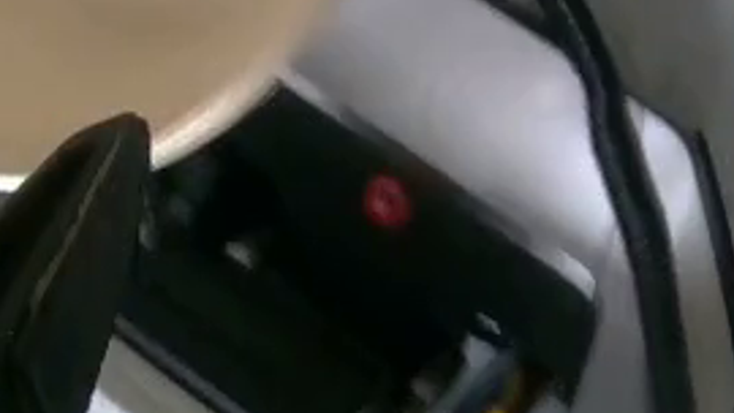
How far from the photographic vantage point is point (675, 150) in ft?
1.499

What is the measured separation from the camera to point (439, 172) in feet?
1.646

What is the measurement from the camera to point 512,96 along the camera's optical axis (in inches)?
18.72

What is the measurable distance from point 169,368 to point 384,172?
20.7cm

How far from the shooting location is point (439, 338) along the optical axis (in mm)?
540

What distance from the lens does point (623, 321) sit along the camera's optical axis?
476mm

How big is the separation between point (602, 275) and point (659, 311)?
3.5 cm

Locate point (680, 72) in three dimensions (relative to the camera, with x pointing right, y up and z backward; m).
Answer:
(0.239, 0.102, -0.666)

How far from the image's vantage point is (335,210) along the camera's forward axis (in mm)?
539

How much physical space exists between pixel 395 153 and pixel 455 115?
0.138 feet

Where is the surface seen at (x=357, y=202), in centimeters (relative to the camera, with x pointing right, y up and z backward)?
(-0.4, 0.3, -52.9)

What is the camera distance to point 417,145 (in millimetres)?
503

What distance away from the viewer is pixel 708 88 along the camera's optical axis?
0.661 m

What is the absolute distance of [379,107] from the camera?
20.01 inches

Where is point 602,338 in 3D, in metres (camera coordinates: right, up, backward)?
(0.127, -0.071, -0.482)
